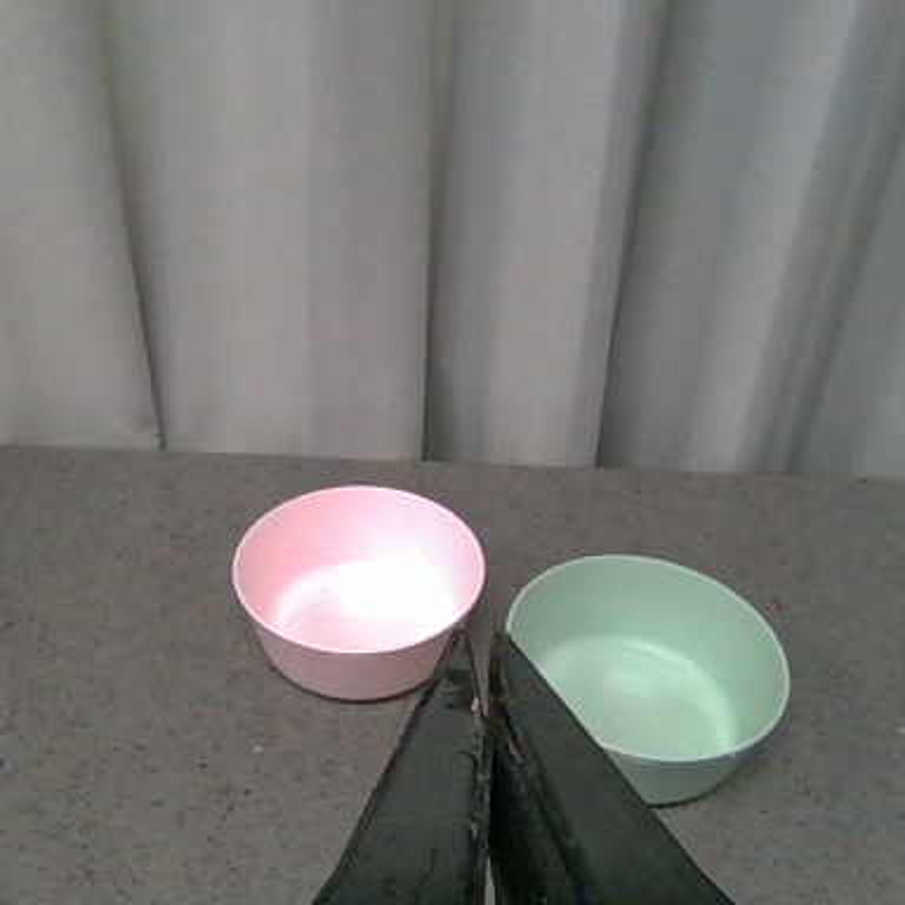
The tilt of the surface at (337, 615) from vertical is 85°.
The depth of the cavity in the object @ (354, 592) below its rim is 0.043 m.
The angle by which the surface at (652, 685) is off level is 11°.
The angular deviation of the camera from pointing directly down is 57°.
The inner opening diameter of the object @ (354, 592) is 0.115 m.
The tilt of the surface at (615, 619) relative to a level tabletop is 68°.
